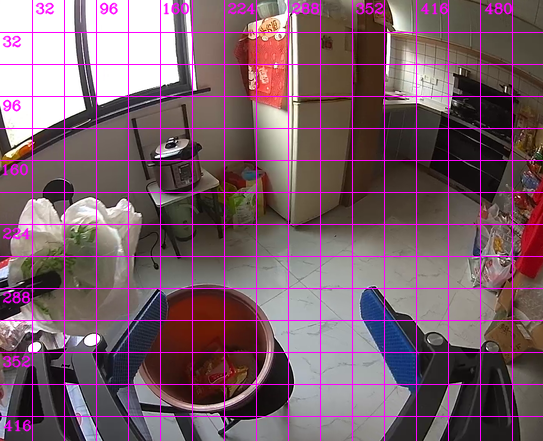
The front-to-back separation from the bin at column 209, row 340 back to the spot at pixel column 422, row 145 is 1806 millimetres.
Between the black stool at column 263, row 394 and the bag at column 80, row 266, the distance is 539 millimetres.
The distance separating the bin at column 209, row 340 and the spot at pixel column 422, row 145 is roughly 2912 millimetres.
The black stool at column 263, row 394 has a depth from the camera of 492 millimetres.
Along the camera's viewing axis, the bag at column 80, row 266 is 169 millimetres out.
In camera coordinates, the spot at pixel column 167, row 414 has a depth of 694 millimetres.
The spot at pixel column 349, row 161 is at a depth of 1657 millimetres.
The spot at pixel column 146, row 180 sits 1449 millimetres from the camera.
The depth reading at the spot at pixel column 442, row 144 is 2110 millimetres.
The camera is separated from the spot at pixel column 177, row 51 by 1240 millimetres.
